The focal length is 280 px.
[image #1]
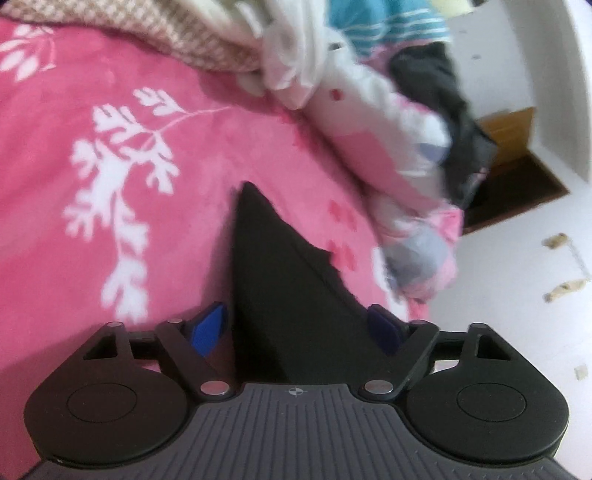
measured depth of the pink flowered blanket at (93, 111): 0.113 m
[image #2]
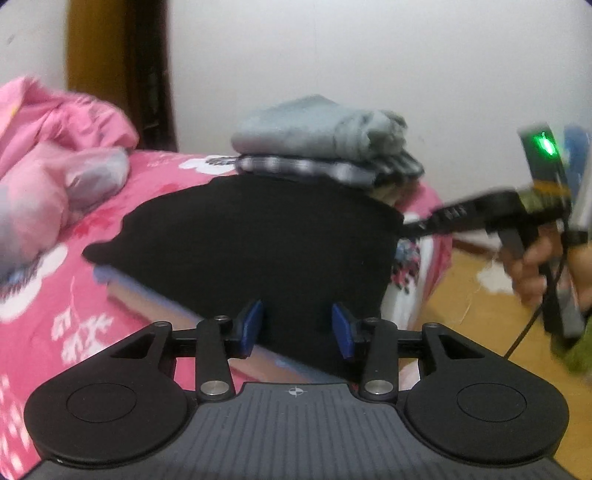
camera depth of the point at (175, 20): 1.280 m
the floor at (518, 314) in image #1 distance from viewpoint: 1.323 m
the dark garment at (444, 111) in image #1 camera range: 0.392 m
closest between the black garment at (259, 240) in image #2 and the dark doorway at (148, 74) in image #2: the black garment
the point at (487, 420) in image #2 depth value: 0.041 m
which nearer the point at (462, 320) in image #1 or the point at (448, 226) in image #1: the point at (448, 226) in image #1
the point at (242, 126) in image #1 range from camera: 0.269 m
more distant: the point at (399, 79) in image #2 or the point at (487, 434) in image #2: the point at (399, 79) in image #2
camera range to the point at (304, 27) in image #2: 1.008 m
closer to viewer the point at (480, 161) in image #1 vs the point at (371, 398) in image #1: the point at (371, 398) in image #1
